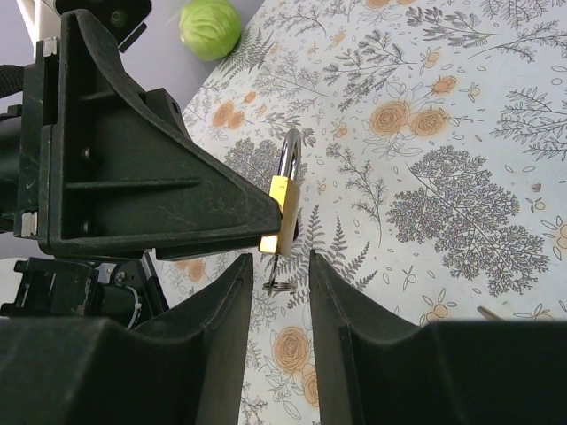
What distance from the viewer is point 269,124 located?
1.476 feet

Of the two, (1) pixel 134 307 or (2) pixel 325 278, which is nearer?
(2) pixel 325 278

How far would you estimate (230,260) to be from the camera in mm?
403

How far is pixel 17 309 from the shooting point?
1.151 feet

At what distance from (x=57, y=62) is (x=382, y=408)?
0.571 ft

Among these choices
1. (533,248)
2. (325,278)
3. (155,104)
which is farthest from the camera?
(533,248)

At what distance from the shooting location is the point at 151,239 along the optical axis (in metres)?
0.131

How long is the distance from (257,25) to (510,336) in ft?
2.065

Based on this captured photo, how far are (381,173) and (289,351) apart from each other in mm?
183

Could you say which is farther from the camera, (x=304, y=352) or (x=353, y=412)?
(x=304, y=352)

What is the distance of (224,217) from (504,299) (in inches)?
7.95

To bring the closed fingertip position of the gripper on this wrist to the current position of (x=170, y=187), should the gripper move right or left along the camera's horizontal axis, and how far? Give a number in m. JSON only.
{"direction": "left", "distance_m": 0.043}

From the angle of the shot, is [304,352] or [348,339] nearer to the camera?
[348,339]

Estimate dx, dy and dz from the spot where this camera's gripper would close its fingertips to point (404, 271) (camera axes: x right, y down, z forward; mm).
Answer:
(97, 25, 128)

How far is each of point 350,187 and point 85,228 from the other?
25.2 centimetres

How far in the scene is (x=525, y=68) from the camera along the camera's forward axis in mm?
274

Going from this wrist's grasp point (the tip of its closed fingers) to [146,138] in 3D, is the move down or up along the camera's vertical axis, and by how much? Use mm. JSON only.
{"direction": "up", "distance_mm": 51}

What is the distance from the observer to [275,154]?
42.3 centimetres

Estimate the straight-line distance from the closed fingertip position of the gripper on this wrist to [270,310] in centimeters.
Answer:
20.7

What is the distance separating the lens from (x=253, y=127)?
1.542 feet

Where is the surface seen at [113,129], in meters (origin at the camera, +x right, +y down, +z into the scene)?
(-0.070, -0.036, 0.142)

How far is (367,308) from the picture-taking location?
87 millimetres

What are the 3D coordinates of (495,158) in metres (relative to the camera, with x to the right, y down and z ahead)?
(0.162, -0.045, 0.265)

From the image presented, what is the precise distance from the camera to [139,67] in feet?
1.923

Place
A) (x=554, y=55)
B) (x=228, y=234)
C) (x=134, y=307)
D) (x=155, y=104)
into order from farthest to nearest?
(x=134, y=307) > (x=554, y=55) > (x=155, y=104) > (x=228, y=234)

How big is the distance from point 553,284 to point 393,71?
24.4 cm

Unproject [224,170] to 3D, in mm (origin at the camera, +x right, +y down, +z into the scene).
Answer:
(-23, -18, 136)
